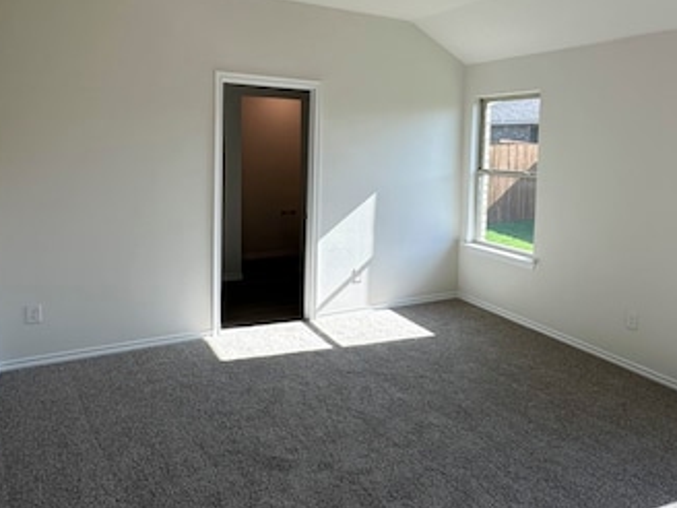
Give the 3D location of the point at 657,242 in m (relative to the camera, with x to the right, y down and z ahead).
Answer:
(2.05, -0.07, 4.29)

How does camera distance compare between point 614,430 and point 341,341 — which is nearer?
point 614,430

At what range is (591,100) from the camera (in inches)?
187

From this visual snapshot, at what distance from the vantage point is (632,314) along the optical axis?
4510 mm

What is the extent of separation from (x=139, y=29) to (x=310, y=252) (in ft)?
6.77

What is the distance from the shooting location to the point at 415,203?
6080 mm

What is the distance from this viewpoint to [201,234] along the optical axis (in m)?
5.10

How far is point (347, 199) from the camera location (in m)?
5.72

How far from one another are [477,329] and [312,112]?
7.07 ft

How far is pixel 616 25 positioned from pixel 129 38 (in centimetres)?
317

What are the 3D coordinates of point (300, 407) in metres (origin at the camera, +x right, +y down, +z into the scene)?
(-0.20, 0.86, 3.91)

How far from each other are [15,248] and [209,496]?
2.38 metres

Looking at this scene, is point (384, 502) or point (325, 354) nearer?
point (384, 502)

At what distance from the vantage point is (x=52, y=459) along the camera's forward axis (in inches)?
131

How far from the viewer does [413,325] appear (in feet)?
18.3

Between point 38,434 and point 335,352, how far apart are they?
6.50 ft

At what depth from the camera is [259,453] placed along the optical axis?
3.36 meters

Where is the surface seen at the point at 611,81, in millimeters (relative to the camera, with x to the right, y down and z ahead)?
(1861, -1169, 4571)

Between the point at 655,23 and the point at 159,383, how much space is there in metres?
3.73

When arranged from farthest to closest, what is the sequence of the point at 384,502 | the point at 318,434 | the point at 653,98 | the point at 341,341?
the point at 341,341
the point at 653,98
the point at 318,434
the point at 384,502

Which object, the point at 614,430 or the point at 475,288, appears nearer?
the point at 614,430

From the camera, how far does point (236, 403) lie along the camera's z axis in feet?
13.1

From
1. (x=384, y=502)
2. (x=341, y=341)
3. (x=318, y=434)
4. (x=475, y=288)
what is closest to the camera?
(x=384, y=502)
